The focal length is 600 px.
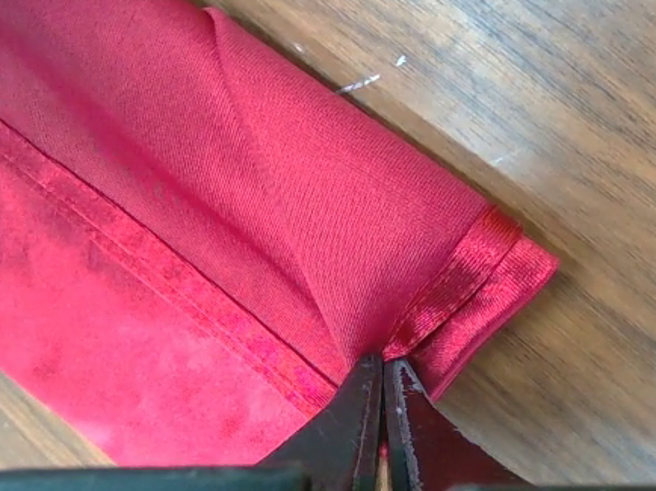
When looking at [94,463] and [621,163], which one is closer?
[621,163]

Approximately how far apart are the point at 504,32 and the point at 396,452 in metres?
0.081

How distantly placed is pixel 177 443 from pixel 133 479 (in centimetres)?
16.7

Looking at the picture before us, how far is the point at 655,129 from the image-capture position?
0.349ft

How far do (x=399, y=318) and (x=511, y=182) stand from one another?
0.126ft

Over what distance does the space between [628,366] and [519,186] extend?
4.6 centimetres

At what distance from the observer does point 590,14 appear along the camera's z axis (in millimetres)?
107

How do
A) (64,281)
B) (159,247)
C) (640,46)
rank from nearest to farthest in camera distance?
(640,46), (159,247), (64,281)

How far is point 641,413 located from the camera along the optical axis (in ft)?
0.403

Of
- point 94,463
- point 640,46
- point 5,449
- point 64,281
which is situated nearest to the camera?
point 640,46

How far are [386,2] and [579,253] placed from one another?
0.214 feet

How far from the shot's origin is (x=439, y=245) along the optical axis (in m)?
0.123

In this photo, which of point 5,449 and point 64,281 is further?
point 5,449

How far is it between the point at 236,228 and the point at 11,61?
0.080 m

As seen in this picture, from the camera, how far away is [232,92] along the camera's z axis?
139mm

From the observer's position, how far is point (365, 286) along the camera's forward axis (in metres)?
0.132

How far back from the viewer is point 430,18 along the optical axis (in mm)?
122

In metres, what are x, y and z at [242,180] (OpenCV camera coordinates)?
(-0.020, -0.015, 0.145)

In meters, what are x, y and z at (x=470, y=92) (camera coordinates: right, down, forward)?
(0.029, -0.031, 0.122)

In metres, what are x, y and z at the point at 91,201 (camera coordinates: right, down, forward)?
(-0.066, -0.012, 0.177)

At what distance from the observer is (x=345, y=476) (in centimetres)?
7.5

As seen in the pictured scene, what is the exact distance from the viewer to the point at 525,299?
12.1cm

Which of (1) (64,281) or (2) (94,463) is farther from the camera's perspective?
(2) (94,463)
